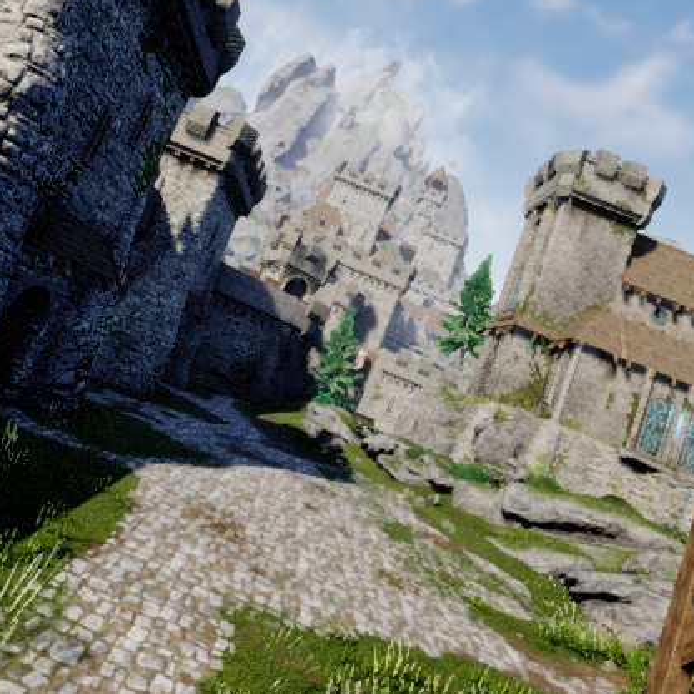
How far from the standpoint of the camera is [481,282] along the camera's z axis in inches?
2008

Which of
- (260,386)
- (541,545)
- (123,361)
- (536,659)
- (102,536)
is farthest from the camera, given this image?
(260,386)

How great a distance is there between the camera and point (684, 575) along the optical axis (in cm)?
904

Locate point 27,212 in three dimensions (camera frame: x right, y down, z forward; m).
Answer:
(-8.11, -3.41, 12.49)

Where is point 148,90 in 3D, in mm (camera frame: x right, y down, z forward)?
(-6973, -8996, 17130)

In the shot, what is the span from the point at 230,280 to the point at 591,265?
1157 inches

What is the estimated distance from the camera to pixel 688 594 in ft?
29.1

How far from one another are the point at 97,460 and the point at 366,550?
8.68 m

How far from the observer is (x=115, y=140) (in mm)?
16413

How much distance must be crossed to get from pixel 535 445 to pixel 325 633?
28312 mm

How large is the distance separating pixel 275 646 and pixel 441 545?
1439 centimetres

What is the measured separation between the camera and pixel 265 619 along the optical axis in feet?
34.4

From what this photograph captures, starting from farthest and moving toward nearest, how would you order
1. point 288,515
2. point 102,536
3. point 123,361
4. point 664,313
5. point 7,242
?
point 664,313 → point 123,361 → point 288,515 → point 7,242 → point 102,536

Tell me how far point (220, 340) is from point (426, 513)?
27166mm

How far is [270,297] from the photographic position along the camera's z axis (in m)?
49.5

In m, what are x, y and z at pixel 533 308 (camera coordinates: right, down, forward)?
(13.56, -3.12, 40.65)

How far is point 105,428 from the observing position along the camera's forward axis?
19.5m

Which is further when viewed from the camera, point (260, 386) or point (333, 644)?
point (260, 386)

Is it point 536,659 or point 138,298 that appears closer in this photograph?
point 536,659

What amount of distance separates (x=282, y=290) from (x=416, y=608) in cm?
4297

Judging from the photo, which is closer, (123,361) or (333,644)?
(333,644)

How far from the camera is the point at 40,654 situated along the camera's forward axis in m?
7.13

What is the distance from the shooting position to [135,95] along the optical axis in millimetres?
16384
